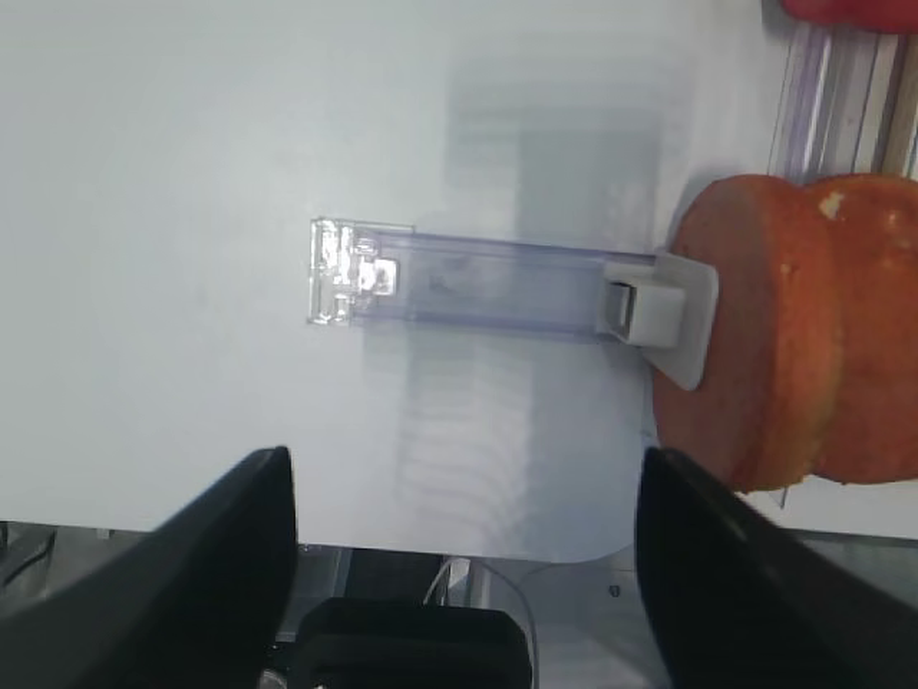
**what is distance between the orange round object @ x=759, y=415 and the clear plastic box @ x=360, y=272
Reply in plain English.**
approx 14.5 cm

